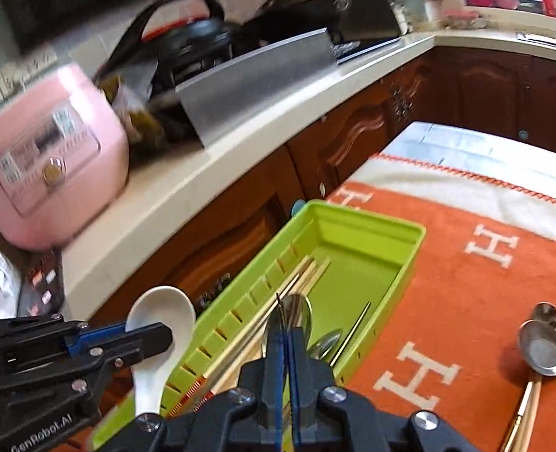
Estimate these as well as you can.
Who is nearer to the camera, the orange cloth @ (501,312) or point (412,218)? The orange cloth @ (501,312).
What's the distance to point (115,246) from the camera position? Approximately 10.4 in.
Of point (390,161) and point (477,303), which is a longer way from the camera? Point (390,161).
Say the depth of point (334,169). Approximately 21.0 in.
